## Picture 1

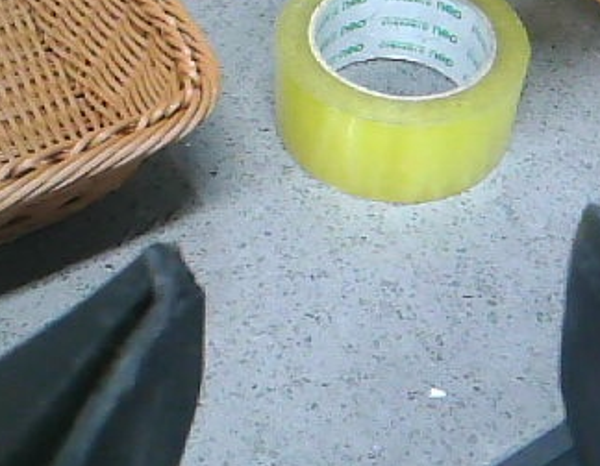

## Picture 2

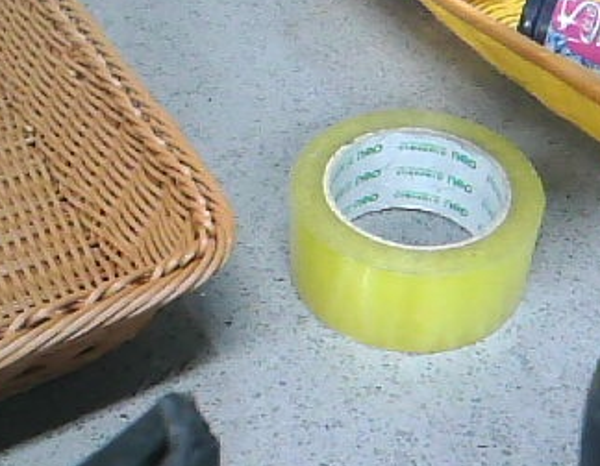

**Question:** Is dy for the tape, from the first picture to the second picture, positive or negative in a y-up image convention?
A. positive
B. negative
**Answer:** B

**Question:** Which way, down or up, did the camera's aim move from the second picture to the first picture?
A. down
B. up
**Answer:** A

